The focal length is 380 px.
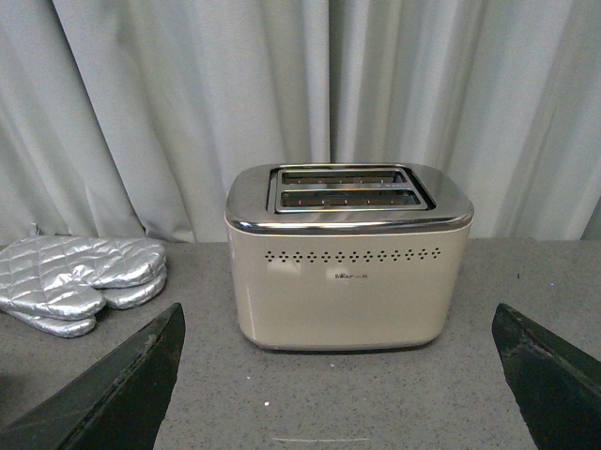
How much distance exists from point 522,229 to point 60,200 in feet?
2.630

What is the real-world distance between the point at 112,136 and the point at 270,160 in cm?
22.6

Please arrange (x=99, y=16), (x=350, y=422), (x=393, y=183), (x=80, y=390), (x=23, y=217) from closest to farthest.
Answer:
(x=80, y=390) → (x=350, y=422) → (x=393, y=183) → (x=99, y=16) → (x=23, y=217)

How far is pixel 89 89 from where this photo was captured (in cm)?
48.7

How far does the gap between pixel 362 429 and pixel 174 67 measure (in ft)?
1.683

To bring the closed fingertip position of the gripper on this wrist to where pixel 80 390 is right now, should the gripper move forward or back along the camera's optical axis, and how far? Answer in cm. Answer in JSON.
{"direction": "back", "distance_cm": 3.3}

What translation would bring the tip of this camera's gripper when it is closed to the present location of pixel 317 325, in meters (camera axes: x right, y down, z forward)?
(0.010, 0.082, 0.303)

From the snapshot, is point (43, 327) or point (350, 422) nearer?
point (350, 422)

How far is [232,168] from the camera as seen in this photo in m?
0.565

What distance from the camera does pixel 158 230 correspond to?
62.0cm

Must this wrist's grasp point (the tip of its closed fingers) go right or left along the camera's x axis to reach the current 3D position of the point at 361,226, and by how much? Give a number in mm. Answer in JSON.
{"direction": "right", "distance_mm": 46}

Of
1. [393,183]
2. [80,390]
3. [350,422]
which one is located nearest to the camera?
[80,390]

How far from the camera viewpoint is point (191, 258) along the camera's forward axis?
0.603 m

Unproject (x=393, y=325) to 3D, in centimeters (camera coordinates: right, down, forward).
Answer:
(10.1, 10.5, 40.7)

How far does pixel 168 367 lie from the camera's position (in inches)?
3.50

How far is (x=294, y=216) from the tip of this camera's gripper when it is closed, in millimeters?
252

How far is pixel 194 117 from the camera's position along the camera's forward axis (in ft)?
1.841

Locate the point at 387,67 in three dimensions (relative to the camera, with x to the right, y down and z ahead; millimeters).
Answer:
(125, -236, 540)

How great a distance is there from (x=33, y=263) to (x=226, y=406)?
1.192ft

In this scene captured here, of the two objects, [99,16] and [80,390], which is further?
[99,16]

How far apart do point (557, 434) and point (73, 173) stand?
0.661 meters

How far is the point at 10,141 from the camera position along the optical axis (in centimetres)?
55.5

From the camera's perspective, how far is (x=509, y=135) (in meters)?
0.564

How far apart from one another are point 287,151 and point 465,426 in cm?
42.3

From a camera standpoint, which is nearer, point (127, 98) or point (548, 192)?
point (127, 98)

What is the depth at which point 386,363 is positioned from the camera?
42.5 centimetres

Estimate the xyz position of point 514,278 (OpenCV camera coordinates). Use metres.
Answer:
(0.319, 0.074, 0.555)
